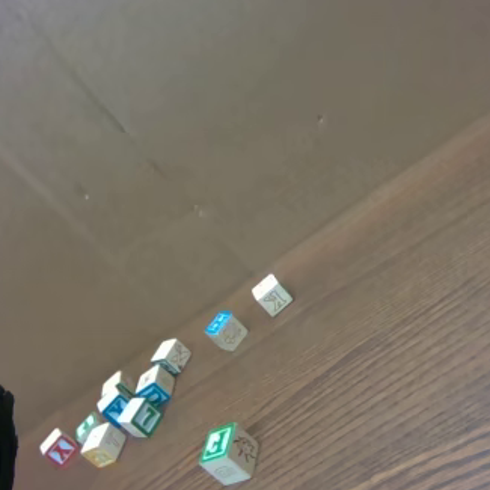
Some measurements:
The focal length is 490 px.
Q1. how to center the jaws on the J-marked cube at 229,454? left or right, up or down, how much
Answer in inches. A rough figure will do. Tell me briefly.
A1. 1 in left and 9 in down.

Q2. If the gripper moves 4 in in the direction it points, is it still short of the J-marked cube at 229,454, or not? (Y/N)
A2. Y

